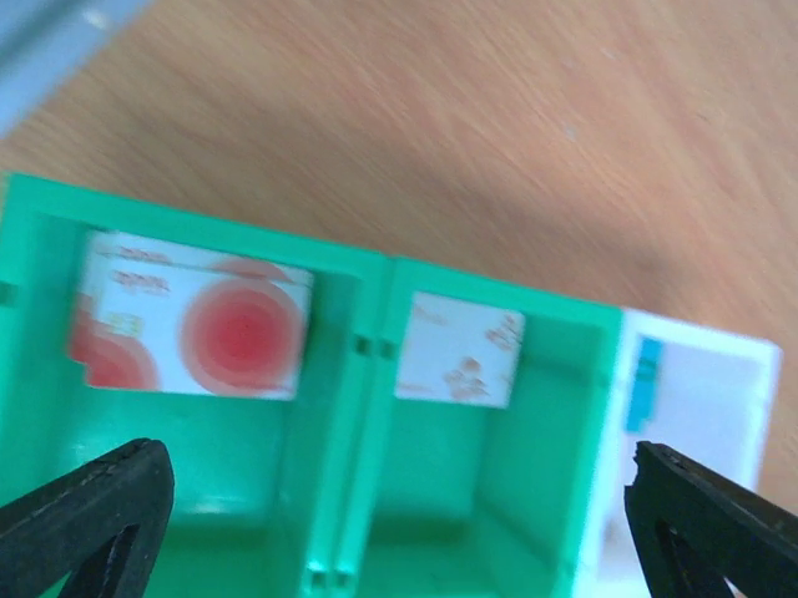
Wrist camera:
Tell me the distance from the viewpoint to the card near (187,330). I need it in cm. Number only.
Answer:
20.9
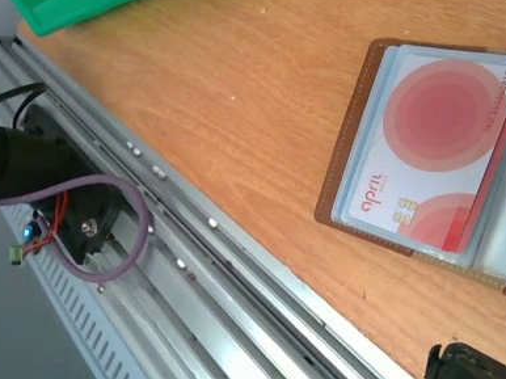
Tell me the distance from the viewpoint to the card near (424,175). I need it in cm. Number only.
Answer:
23.9
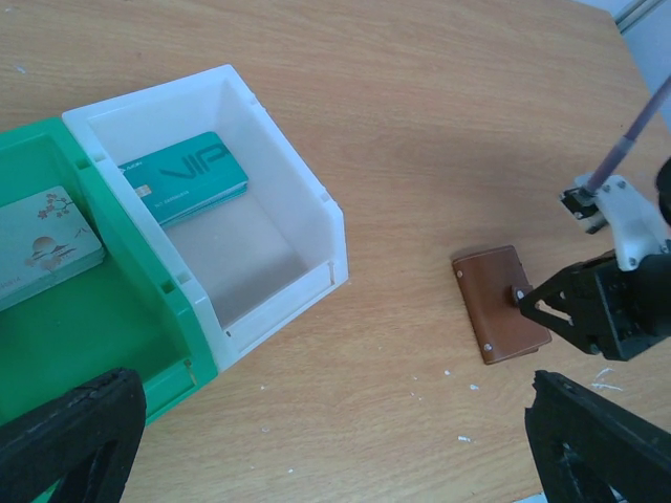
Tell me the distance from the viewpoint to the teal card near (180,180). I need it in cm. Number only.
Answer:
31.7
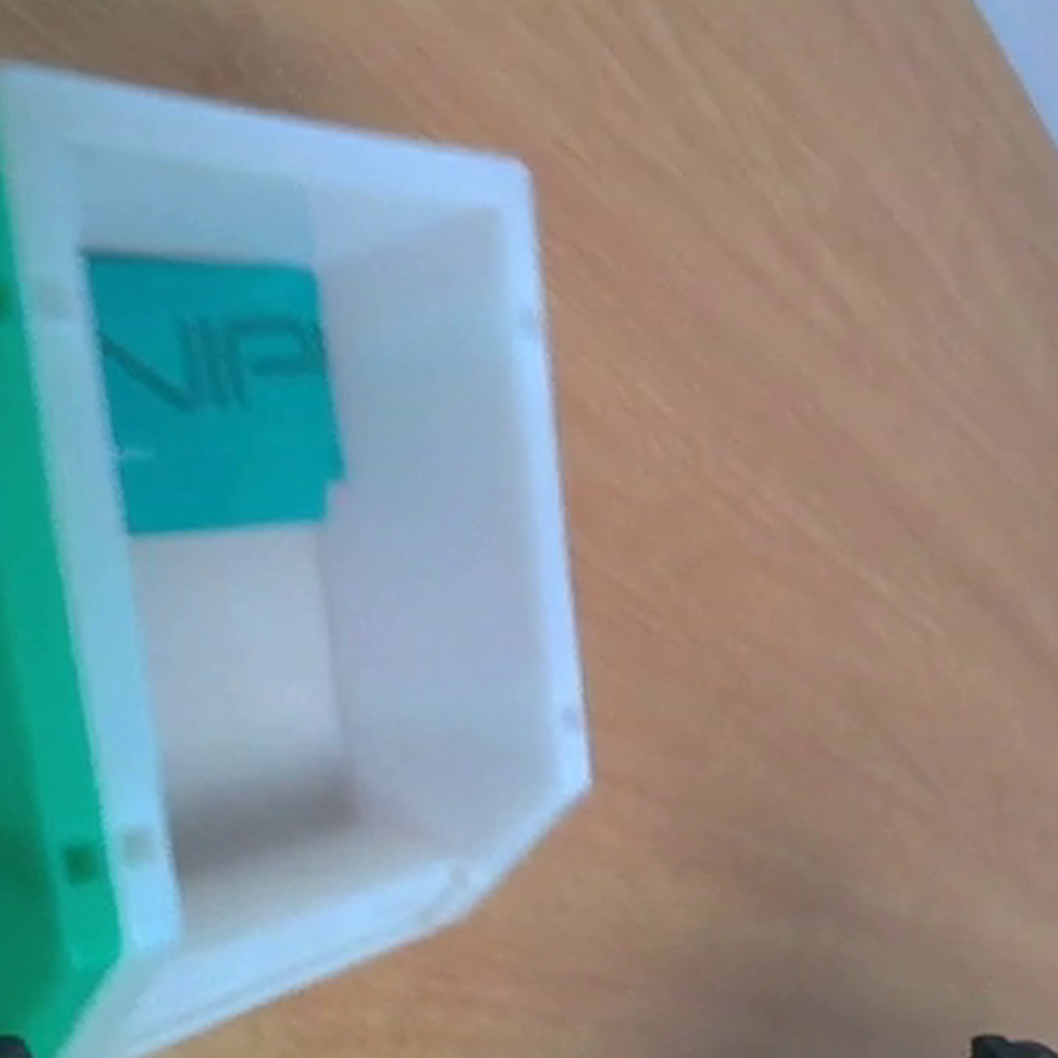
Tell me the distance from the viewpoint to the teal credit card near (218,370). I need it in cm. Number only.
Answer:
28.0
